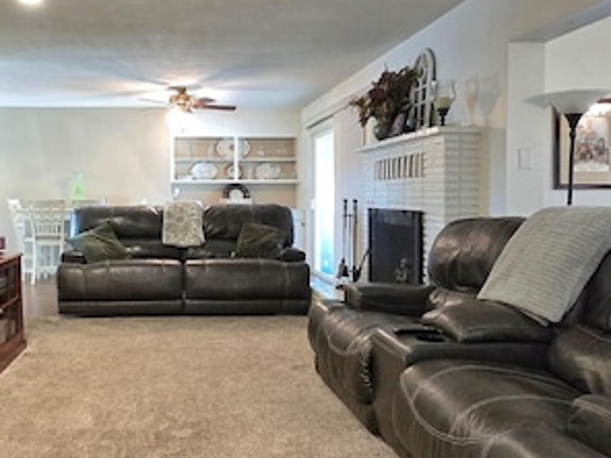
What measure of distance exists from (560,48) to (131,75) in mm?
3987

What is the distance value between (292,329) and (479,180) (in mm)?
1838

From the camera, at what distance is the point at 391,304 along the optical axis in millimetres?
3294

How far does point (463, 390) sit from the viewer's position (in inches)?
79.7

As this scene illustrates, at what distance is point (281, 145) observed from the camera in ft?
30.5

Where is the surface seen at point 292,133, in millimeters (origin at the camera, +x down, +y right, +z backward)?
(-1544, -278, -9297)

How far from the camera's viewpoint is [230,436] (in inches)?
103

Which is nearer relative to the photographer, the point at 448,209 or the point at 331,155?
the point at 448,209

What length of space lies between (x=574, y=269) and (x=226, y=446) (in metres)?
1.56

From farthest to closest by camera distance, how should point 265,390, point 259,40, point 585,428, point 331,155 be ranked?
1. point 331,155
2. point 259,40
3. point 265,390
4. point 585,428

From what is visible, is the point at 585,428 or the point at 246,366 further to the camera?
the point at 246,366

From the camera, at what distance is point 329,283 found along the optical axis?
24.5 feet

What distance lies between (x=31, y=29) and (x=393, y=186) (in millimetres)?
3306

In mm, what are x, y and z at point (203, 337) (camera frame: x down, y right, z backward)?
(838, -815, -4431)

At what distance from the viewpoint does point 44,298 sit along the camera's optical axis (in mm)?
5794

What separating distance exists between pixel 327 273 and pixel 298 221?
3.68 ft

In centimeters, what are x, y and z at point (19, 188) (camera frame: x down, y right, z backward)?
(-62, -443, -820)

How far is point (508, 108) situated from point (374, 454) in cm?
239

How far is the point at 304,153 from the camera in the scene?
913 centimetres

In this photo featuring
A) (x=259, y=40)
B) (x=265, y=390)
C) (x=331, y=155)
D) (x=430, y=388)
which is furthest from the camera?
(x=331, y=155)

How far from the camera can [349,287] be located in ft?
11.1

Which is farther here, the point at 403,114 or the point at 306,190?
the point at 306,190

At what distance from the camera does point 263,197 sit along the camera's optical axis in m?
9.31
